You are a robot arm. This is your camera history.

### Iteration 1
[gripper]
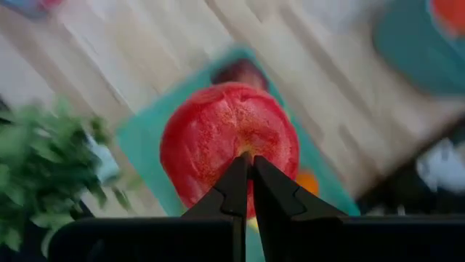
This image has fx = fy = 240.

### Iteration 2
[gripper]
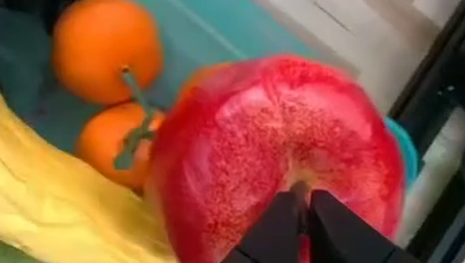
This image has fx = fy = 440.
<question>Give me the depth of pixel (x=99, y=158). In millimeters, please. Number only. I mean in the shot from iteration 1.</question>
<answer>308</answer>
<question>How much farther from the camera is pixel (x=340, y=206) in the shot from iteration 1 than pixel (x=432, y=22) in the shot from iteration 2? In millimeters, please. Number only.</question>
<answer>110</answer>
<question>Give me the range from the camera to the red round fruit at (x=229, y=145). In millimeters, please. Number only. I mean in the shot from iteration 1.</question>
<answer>113</answer>
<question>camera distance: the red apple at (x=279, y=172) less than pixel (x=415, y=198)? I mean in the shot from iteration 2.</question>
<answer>Yes</answer>
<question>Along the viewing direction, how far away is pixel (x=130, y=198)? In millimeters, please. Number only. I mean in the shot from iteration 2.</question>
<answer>159</answer>
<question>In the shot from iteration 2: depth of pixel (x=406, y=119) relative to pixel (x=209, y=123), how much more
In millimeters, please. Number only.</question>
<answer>112</answer>
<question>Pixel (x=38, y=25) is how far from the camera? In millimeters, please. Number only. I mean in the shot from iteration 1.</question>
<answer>340</answer>
